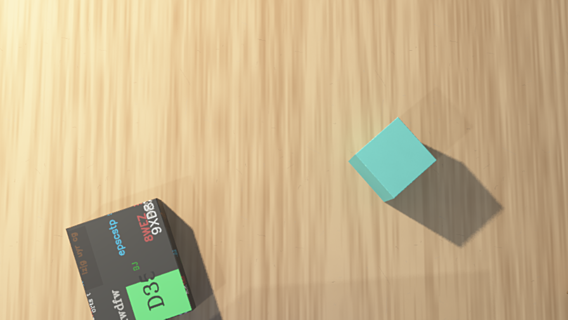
- Determine the distance from the box at pixel (131, 265) to point (546, 206).
(A) 33 centimeters
(B) 23 centimeters
(C) 48 centimeters
- (A) 33 centimeters
- i need the depth for the box at pixel (131, 265)
(A) 85 centimeters
(B) 137 centimeters
(C) 52 centimeters
- (C) 52 centimeters
- What's the spatial distance between point (104, 289) and point (145, 117)?
(A) 9 centimeters
(B) 14 centimeters
- (B) 14 centimeters
- Depth reading at the cube at pixel (392, 160)?
(A) 52 centimeters
(B) 90 centimeters
- (A) 52 centimeters
- Let me check the distance from the cube at pixel (392, 160) to point (156, 260).
(A) 19 centimeters
(B) 28 centimeters
- (A) 19 centimeters
- depth of point (482, 319)
(A) 13 centimeters
(B) 27 centimeters
(C) 56 centimeters
(D) 7 centimeters
- (C) 56 centimeters
